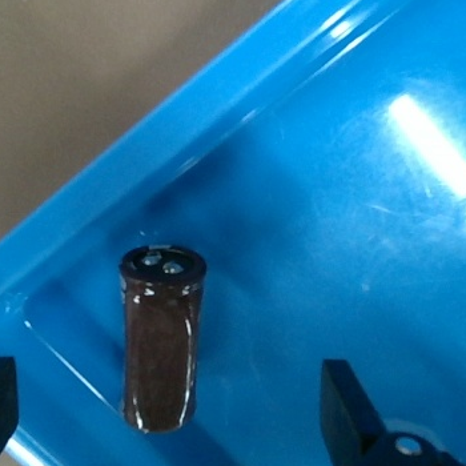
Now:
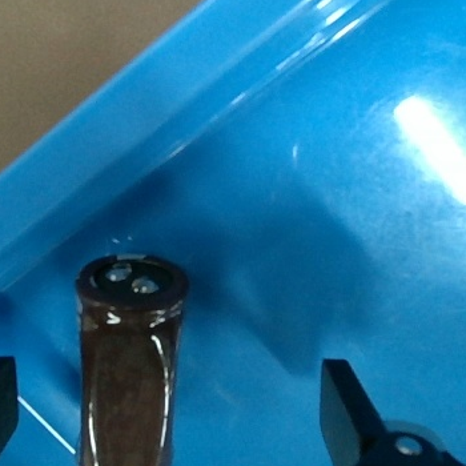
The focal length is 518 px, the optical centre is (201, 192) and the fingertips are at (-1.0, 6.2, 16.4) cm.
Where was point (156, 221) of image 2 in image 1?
[180, 218]
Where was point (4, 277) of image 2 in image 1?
[60, 266]
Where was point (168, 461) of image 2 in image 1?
[192, 407]
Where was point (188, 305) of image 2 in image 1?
[207, 281]
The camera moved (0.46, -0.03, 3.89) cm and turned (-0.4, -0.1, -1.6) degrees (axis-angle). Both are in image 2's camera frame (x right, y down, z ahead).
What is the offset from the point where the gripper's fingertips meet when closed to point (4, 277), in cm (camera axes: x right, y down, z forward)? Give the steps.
Same point in image 1: (60, 266)
Lens distortion: small
With the camera's turn undone = (60, 266) rotated by (0.4, 0.1, 1.6) degrees = (59, 258)
Shift in x = 59 − 4 = 55 px
Pixels from centre = 59 − 201 = -142 px
Depth = (focal length × move right − pixels from centre × move ahead) ÷ shift = (518 × 0.46 − (-142) × 3.89) ÷ 55 = (238.28 − (-552.38)) ÷ 55 = 790.66 ÷ 55 = 14.4 cm
Right of the camera = (x − centre x) × depth ÷ focal length = (4 − 201) × 14.4 ÷ 518 = -5.5 cm
Down from the camera = (y − centre y) × depth ÷ focal length = (277 − 192) × 14.4 ÷ 518 = 2.4 cm
From the fingertips = (right, down, depth) − fingertips = (-5.5, 2.4, 14.4) − (-1.0, 6.2, 16.4) = (-4.5, -3.8, -2.0) cm
Between the fingers? no
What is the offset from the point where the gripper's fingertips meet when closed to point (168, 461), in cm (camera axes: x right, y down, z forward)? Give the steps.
Same point in image 1: (192, 407)
Lens distortion: small
With the camera's turn undone = (192, 407) rotated by (0.4, 0.1, 1.6) degrees = (187, 402)
Shift in y = 402 − 461 = -59 px
Pixels from centre = 402 − 192 = 210 px
Depth = (focal length × move down − pixels from centre × move ahead) ÷ shift = (518 × (-0.03) − 210 × 3.89) ÷ (-59) = (-15.54 − 816.9) ÷ (-59) = -832.44 ÷ (-59) = 14.1 cm
Right of the camera = (x − centre x) × depth ÷ focal length = (168 − 201) × 14.1 ÷ 518 = -0.9 cm
Down from the camera = (y − centre y) × depth ÷ focal length = (461 − 192) × 14.1 ÷ 518 = 7.3 cm
From the fingertips = (right, down, depth) − fingertips = (-0.9, 7.3, 14.1) − (-1.0, 6.2, 16.4) = (0.1, 1.1, -2.3) cm
Between the fingers? yes
